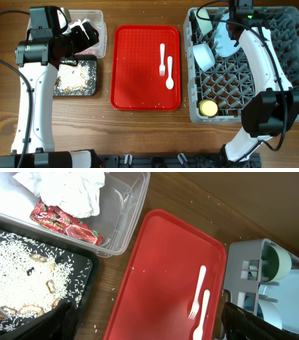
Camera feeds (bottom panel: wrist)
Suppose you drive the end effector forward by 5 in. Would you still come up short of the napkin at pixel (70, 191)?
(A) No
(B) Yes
(B) Yes

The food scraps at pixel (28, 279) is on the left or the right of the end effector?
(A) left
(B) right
(A) left

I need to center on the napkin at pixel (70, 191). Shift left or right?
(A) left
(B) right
(A) left

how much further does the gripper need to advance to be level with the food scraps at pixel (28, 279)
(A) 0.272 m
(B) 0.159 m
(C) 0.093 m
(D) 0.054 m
(B) 0.159 m

